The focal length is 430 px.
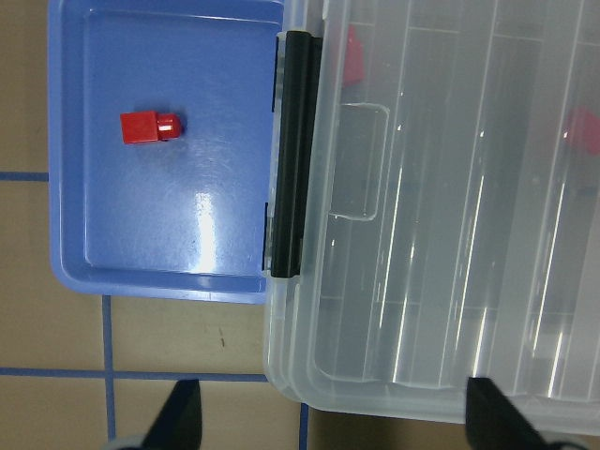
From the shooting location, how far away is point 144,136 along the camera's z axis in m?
0.45

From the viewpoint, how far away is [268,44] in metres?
0.47

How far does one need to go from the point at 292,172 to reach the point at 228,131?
19.3 centimetres

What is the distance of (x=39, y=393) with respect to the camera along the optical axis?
53.0 centimetres

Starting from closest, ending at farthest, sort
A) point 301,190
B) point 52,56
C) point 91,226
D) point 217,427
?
point 301,190 < point 52,56 < point 91,226 < point 217,427

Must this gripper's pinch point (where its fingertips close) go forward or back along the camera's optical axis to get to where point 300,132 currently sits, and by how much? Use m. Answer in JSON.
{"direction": "forward", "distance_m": 0.157}

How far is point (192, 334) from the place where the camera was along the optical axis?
0.52 metres

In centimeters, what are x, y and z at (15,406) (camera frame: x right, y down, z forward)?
(-35.6, 22.5, 53.2)

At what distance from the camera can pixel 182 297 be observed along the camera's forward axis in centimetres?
48.8

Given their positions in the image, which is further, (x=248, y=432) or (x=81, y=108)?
(x=248, y=432)

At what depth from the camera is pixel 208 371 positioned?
1.730 feet

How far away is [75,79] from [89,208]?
14.2cm

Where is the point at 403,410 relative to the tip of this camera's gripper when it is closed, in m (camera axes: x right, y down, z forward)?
(0.067, 0.089, 0.184)

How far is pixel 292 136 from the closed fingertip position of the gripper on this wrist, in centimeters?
20.0

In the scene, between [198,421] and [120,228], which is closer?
[198,421]

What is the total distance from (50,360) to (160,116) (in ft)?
1.07

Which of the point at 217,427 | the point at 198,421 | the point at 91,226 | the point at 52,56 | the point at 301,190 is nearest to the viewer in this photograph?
the point at 198,421

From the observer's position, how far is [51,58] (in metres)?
0.45

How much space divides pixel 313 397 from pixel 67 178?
1.149ft

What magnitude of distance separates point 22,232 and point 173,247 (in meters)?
0.18

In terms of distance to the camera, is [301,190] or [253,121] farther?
[253,121]

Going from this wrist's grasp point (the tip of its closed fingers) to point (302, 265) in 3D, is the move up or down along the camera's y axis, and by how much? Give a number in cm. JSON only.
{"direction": "up", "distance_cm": 2.7}

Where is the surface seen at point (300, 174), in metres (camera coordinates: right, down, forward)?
(-0.003, -0.037, 0.323)

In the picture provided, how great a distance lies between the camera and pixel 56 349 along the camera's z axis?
0.52 m

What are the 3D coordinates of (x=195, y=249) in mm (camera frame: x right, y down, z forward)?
(-126, 29, 505)

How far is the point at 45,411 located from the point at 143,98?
1.313 ft

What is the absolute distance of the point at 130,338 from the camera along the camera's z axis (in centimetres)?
52.0
